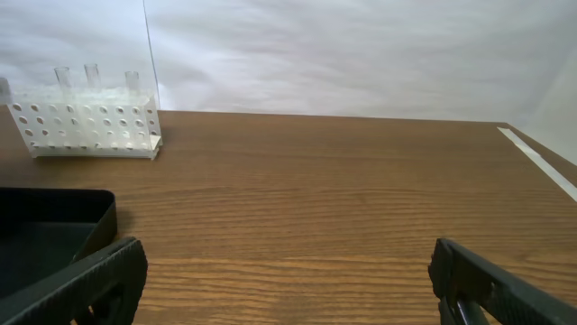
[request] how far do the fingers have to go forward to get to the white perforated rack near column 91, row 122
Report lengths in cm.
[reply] About 29.8 centimeters along the axis.
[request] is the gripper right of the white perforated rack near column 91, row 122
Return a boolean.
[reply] True
